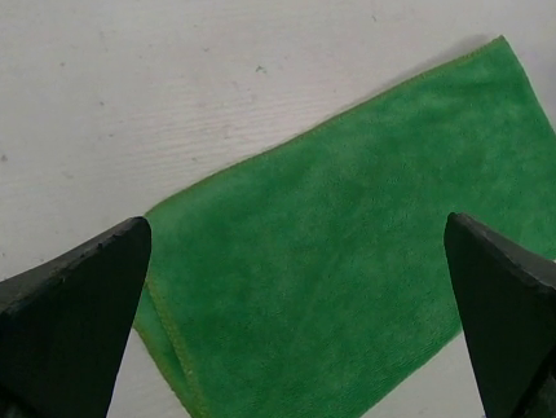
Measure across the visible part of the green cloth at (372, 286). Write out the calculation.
Real span: about 15.1 cm
Edges: (299, 136), (413, 370)
Apparent span = sqrt((413 - 299)^2 + (370 - 136)^2) = 260 px
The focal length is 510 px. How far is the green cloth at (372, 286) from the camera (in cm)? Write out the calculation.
Depth = focal length * real span / apparent span = 510 * 15.1 / 260 = 29.6 cm
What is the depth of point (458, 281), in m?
0.137
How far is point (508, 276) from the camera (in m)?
0.100
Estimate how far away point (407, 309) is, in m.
0.295
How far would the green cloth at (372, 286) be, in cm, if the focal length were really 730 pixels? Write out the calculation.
Depth = focal length * real span / apparent span = 730 * 15.1 / 260 = 42.4 cm
